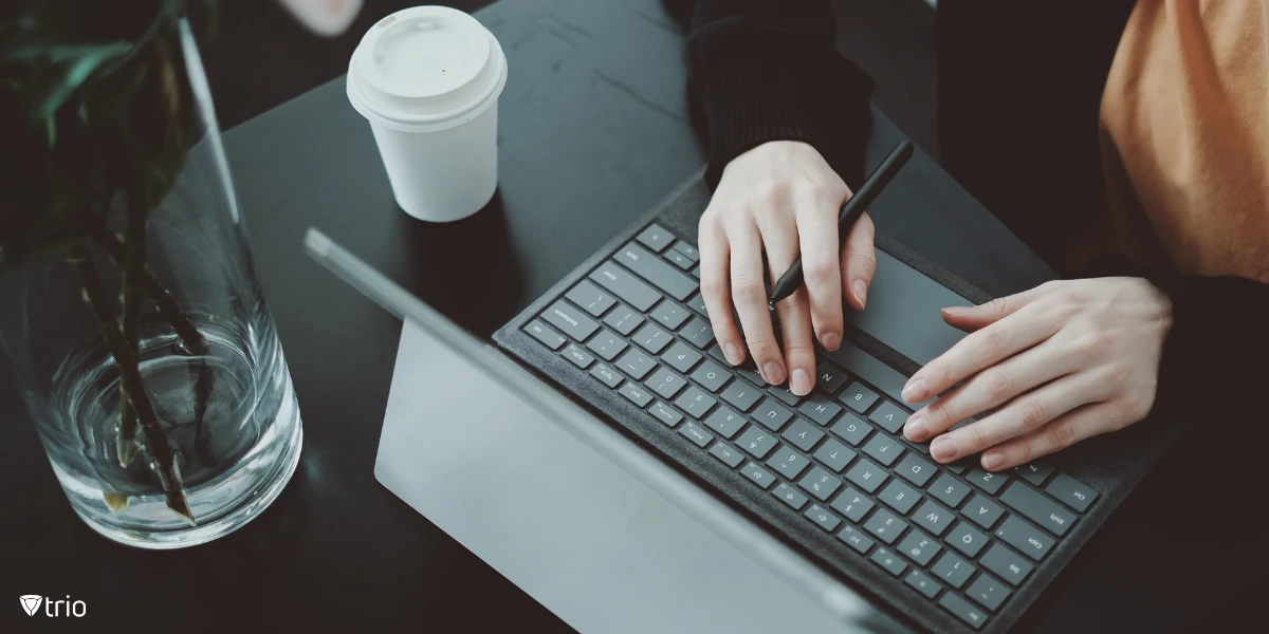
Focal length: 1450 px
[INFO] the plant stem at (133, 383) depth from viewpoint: 56.7 centimetres.
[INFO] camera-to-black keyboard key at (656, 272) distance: 72.2 centimetres.
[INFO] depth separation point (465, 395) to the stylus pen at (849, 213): 11.5 centimetres.
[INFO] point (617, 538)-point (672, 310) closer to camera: Point (617, 538).
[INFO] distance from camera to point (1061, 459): 65.8 centimetres.
